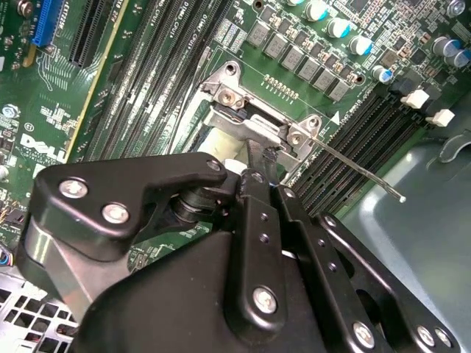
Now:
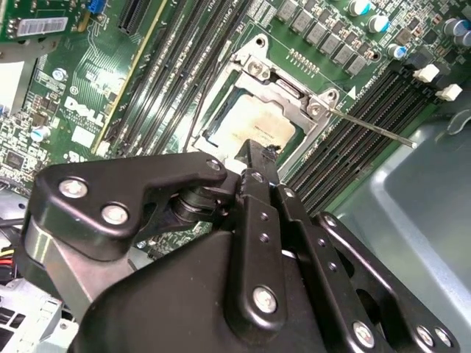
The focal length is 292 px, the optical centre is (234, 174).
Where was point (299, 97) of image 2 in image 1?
[277, 125]
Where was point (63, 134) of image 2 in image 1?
[23, 172]
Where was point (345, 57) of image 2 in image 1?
[326, 83]
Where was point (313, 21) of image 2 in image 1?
[289, 44]
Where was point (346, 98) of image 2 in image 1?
[330, 124]
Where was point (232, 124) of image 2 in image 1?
hidden
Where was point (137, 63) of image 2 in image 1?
[90, 103]
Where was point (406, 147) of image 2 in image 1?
[397, 172]
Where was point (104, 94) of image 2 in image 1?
[63, 130]
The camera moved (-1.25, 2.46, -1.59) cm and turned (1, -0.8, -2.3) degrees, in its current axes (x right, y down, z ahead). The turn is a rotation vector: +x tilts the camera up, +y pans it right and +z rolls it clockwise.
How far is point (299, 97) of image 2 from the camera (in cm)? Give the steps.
Match in image 1: (277, 125)
Lens distortion: small
Corrected for the turn = (277, 125) rotated by (-1, 0.8, 2.3) degrees = (283, 132)
Parallax in y = 132 - 97 = 35 px
Pixels from centre = 132 - 174 = -42 px
Depth = (focal length * move down - pixels from centre * move ahead) / parallax = (292 * 2.46 - (-42) * (-1.59)) / 35 = (718.32 - 66.78) / 35 = 651.54 / 35 = 18.6 cm
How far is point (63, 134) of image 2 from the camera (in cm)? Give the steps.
Match in image 1: (23, 172)
Lens distortion: small
Corrected for the turn = (23, 172) rotated by (-1, 0.8, 2.3) degrees = (29, 169)
Parallax in y = 169 - 134 = 35 px
Pixels from centre = 169 - 174 = -5 px
Depth = (focal length * move down - pixels from centre * move ahead) / parallax = (292 * 2.46 - (-5) * (-1.59)) / 35 = (718.32 - 7.95) / 35 = 710.37 / 35 = 20.3 cm
